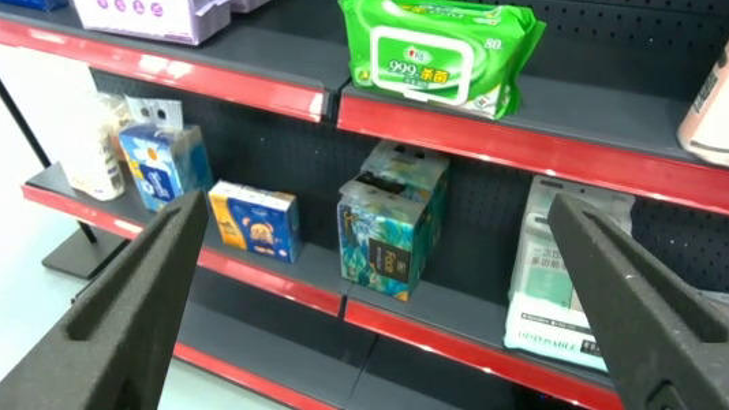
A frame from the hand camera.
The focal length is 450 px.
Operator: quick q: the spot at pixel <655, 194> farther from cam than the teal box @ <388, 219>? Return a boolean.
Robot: false
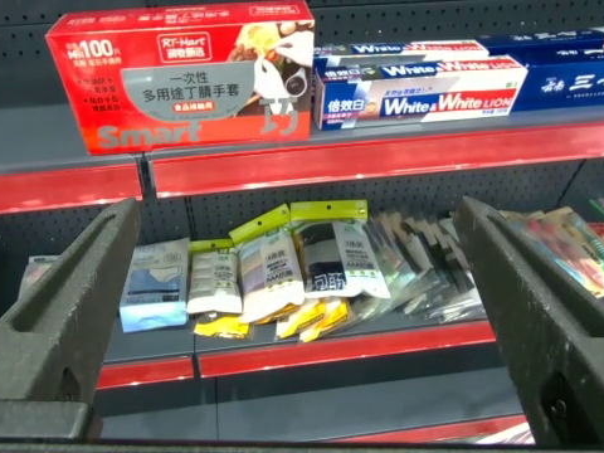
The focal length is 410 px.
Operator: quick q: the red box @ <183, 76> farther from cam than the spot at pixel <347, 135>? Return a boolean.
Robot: false
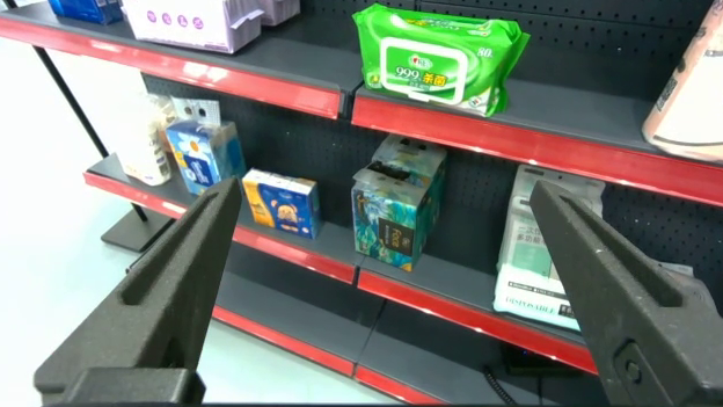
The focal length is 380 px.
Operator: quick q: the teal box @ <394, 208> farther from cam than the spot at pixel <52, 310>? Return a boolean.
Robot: false
